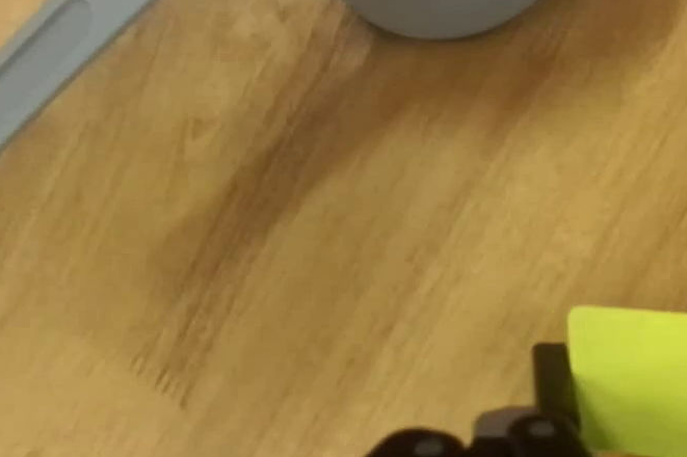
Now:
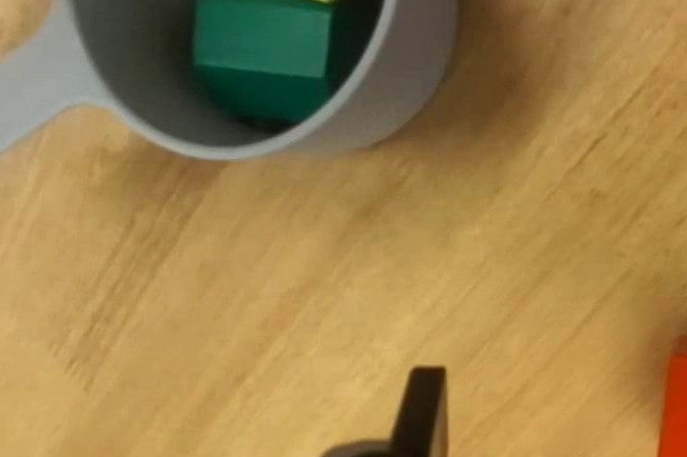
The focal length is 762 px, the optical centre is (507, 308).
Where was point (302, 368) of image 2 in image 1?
[467, 292]
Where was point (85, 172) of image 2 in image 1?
[175, 149]
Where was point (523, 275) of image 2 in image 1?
out of view
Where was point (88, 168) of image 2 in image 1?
[179, 144]
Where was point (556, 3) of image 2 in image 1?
out of view
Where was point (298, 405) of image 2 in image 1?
[468, 340]
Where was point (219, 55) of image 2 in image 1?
out of view
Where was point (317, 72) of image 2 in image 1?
out of view
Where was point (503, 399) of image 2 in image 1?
out of view
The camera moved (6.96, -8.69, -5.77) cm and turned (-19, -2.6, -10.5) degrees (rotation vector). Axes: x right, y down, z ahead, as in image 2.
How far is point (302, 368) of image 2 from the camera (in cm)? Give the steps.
In image 1: (467, 292)
Lens distortion: small
Corrected for the turn = (467, 292) rotated by (19, 2.6, 10.5) degrees = (528, 25)
Shift in y = 25 − 368 = -343 px
Pixels from centre = 25 − 308 = -283 px
Depth = (focal length × move down − pixels from centre × move ahead) ÷ shift = (762 × (-8.69) − (-283) × (-5.77)) ÷ (-343) = (-6621.78 − 1632.91) ÷ (-343) = -8254.69 ÷ (-343) = 24.1 cm
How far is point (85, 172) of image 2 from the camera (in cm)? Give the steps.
In image 1: (175, 149)
Lens distortion: small
Corrected for the turn = (175, 149) rotated by (19, 2.6, 10.5) degrees = (232, -205)
Shift in y = -205 − 172 = -377 px
Pixels from centre = -205 − 308 = -513 px
Depth = (focal length × move down − pixels from centre × move ahead) ÷ shift = (762 × (-8.69) − (-513) × (-5.77)) ÷ (-377) = (-6621.78 − 2960.01) ÷ (-377) = -9581.79 ÷ (-377) = 25.4 cm
